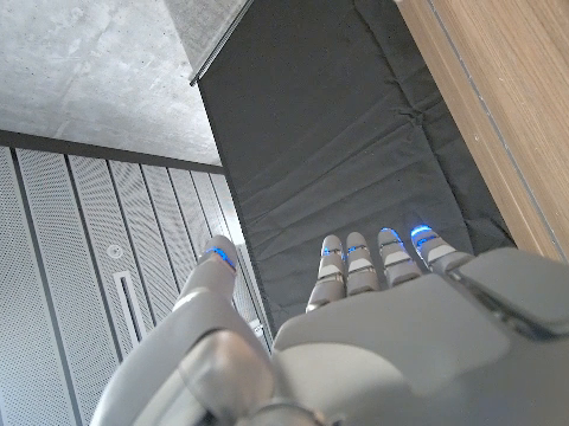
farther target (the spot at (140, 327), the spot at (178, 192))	The spot at (178, 192).
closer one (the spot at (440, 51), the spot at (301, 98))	The spot at (440, 51).
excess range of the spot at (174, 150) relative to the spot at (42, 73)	0.82 m.
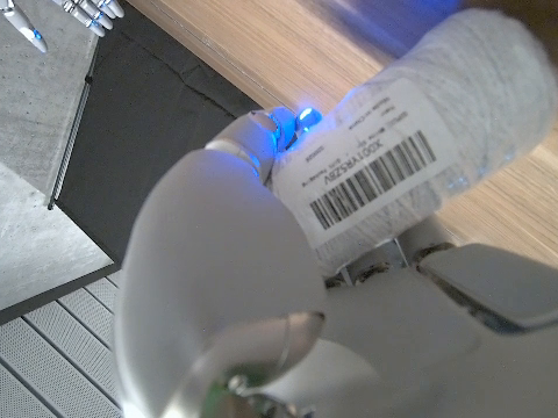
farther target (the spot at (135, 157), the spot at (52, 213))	The spot at (52, 213).
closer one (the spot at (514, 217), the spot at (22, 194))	The spot at (514, 217).
